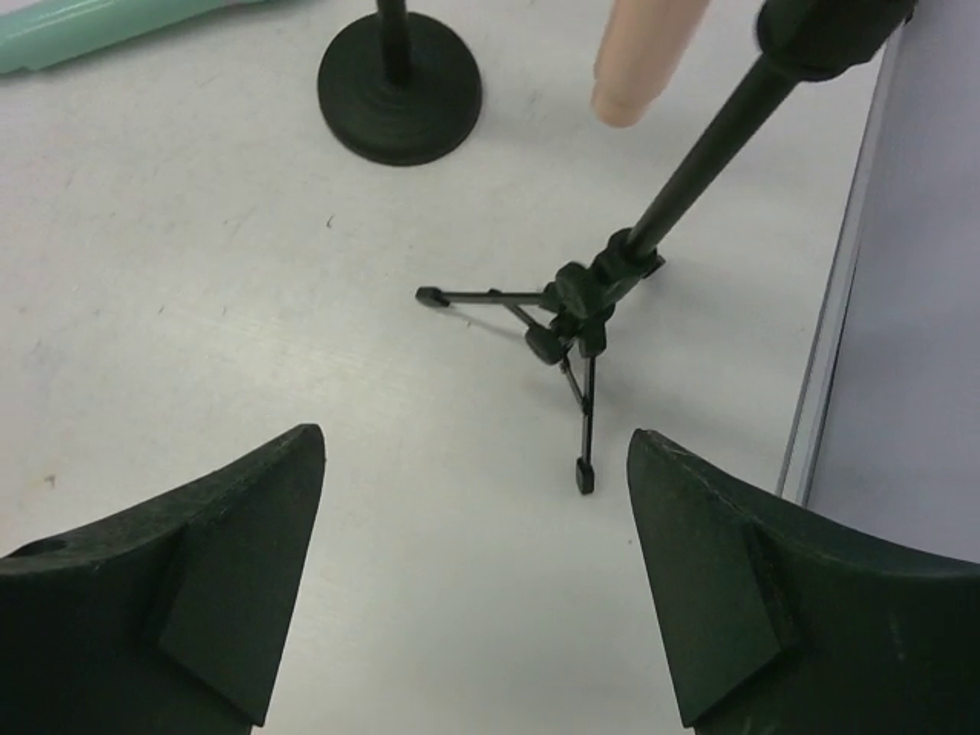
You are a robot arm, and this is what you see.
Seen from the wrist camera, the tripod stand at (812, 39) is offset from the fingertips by 6.4cm to the right.
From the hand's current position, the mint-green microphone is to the left.
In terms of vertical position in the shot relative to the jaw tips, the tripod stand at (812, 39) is further up.
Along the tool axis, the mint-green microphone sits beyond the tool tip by 31.4cm.
